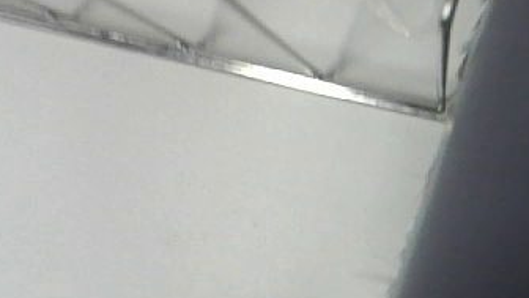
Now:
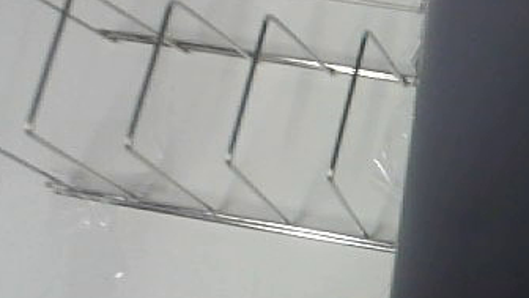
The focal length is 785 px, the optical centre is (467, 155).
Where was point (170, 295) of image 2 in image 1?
[5, 151]
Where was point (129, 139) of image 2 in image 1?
out of view
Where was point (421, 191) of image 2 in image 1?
moved
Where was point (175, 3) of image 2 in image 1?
out of view
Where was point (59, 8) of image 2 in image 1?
out of view
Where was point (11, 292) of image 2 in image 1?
out of view
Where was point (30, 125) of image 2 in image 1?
out of view
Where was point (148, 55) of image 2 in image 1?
out of view
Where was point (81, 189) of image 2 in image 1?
out of view
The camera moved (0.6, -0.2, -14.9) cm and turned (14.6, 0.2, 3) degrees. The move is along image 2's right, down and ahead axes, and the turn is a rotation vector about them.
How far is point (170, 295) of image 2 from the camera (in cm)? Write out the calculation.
In image 1: (5, 151)
Lens distortion: too large to triangulate
Depth by eye ≈ 37.1 cm
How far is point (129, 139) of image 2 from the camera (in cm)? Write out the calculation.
In image 1: out of view, so can't triangulate
Depth by eye ≈ 38.6 cm
